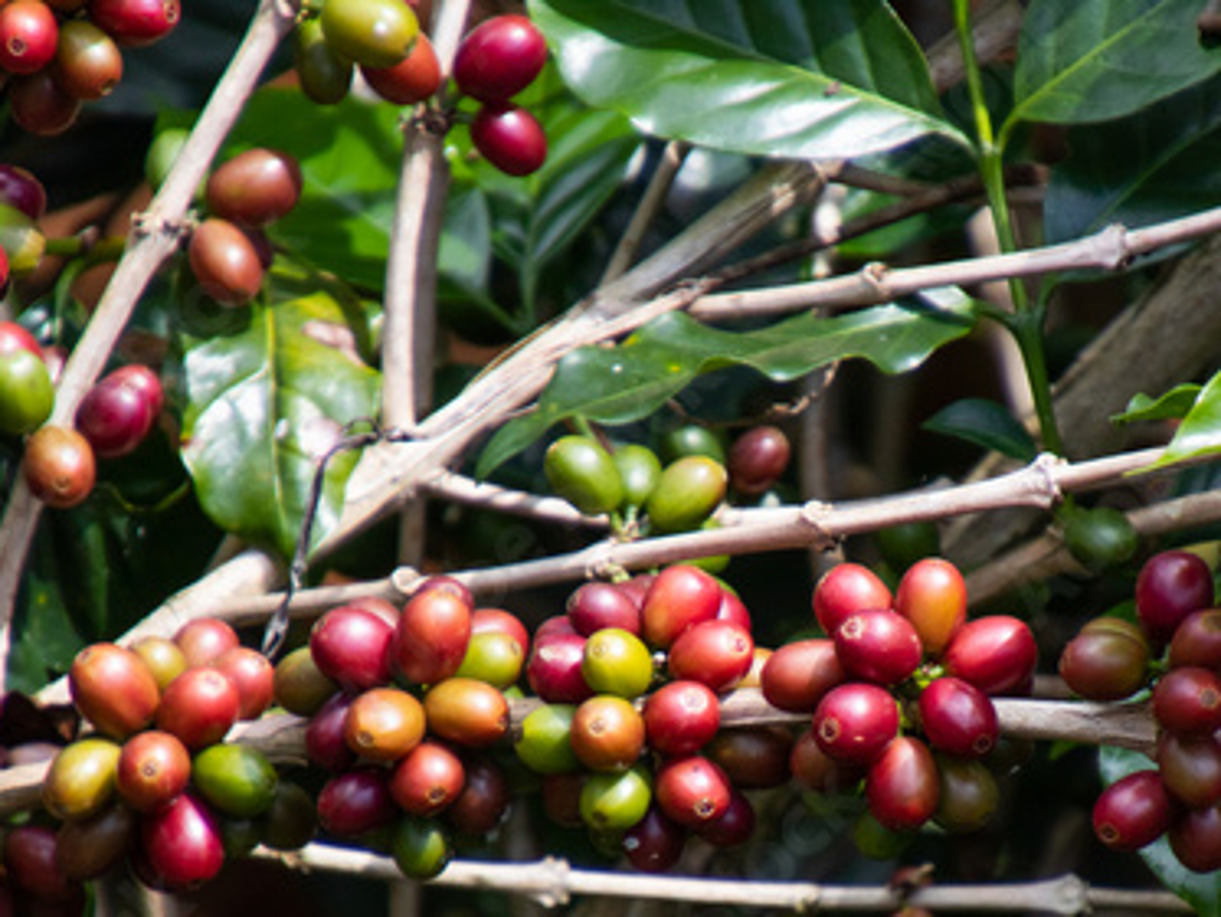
(1) Quick check: width of the red coffee cherry @ <181, 843>, in cm? Digits only.
Solution: 1.3
(2) Along the viewing direction, how far away is the red coffee cherry @ <181, 843>, in cm? Digits only.
Solution: 37.2
(3) Tell me the distance from the camera to the cluster of coffee cherries @ <1186, 705>. Measure in cm. Digits only.
Solution: 33.2
(4) If I'm looking through this camera, how far away is the thin twig @ <646, 211>, in cm? Digits only.
Solution: 47.2
